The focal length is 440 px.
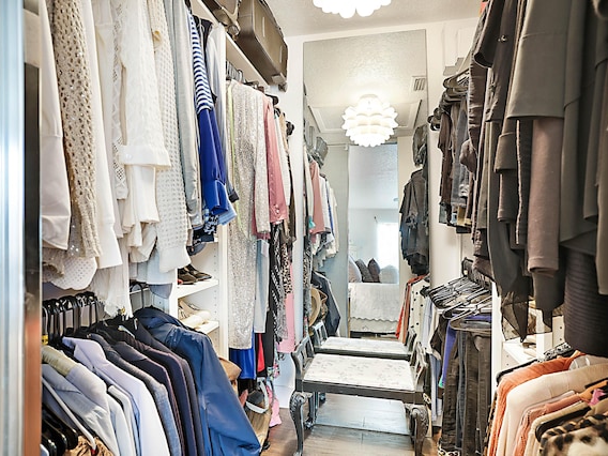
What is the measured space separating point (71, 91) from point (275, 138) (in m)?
1.23

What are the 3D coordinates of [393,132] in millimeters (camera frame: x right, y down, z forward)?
(547, -586, 2727)

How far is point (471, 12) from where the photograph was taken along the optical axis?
2.55 metres

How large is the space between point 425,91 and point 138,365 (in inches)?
87.6

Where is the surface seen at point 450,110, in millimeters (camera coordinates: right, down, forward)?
(667, -535, 2039)

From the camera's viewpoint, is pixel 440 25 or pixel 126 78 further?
pixel 440 25

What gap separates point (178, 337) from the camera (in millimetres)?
1365

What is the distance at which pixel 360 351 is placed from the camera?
2639 mm

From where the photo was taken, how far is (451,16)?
2591mm

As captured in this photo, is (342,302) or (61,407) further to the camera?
(342,302)

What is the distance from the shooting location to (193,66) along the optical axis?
4.35ft

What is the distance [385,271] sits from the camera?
2.75m

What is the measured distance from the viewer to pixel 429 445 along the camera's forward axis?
2.33 meters

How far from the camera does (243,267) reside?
2.01 m

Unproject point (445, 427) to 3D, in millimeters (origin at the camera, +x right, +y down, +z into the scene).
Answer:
(594, 837, 1871)

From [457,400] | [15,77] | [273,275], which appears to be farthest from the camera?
[273,275]

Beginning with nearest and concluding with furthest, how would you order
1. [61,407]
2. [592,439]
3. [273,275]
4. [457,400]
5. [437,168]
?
[592,439] < [61,407] < [457,400] < [273,275] < [437,168]

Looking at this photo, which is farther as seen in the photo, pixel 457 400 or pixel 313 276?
pixel 313 276

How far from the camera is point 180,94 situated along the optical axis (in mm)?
1209

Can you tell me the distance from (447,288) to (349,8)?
141 centimetres

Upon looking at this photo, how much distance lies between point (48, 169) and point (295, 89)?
7.45 ft

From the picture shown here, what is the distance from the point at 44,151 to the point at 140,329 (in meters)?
0.76

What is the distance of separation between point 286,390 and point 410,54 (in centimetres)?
221
